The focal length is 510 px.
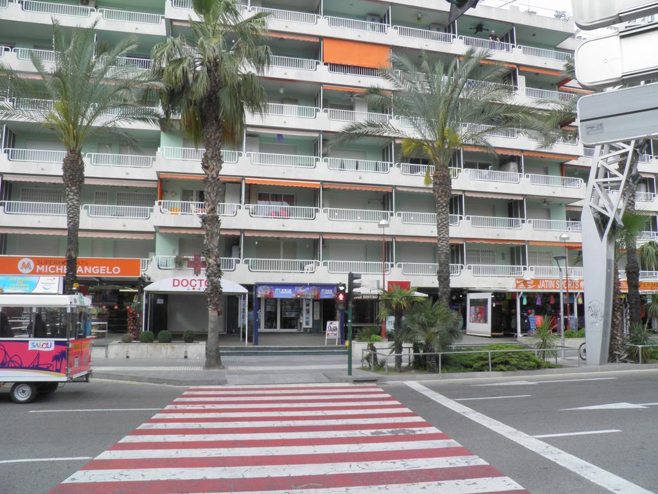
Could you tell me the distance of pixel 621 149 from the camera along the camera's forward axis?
17.8 metres

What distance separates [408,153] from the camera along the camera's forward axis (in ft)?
67.5

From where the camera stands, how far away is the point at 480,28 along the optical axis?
36.7m

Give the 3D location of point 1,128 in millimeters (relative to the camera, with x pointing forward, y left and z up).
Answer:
(29750, 18978, 6872)

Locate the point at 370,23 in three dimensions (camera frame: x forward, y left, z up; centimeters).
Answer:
(3353, -271, 1459)

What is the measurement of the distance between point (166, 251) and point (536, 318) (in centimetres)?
2323

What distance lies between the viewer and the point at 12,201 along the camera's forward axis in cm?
2922

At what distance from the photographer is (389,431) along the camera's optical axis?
908 centimetres

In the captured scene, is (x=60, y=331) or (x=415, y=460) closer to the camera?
(x=415, y=460)

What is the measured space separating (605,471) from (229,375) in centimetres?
1229

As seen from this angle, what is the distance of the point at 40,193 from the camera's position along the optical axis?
3086 cm

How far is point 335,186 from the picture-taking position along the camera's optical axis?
31016 mm

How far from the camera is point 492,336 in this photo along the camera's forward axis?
3117 cm

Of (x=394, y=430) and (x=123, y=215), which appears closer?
(x=394, y=430)

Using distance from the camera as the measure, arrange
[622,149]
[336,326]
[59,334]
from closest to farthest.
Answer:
[59,334]
[622,149]
[336,326]

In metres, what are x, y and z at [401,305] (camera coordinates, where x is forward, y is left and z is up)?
(17.03, -2.40, -1.93)

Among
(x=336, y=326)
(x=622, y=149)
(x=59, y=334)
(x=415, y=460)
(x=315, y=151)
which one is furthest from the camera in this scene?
(x=315, y=151)

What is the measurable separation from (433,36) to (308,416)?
3097cm

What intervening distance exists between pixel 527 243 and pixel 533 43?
1585 centimetres

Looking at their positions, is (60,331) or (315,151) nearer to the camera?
(60,331)

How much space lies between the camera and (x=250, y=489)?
6074mm

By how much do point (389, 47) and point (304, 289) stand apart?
17.1 m

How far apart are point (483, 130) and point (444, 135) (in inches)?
114
